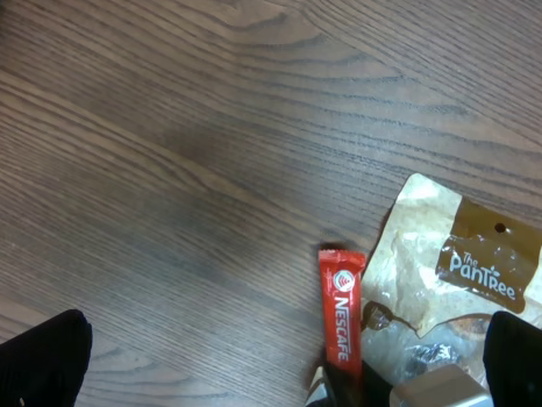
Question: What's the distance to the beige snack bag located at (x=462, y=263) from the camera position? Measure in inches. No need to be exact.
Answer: I'd say 11 inches.

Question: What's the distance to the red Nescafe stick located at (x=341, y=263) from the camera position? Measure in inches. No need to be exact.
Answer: I'd say 11 inches.

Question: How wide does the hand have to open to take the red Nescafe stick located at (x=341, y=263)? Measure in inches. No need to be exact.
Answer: That'd be about 1 inch.

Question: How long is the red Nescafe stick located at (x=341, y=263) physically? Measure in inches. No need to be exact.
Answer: 3 inches or so.

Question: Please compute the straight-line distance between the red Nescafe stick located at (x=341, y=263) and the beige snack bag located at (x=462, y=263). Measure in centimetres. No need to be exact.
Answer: Straight line: 9 centimetres.

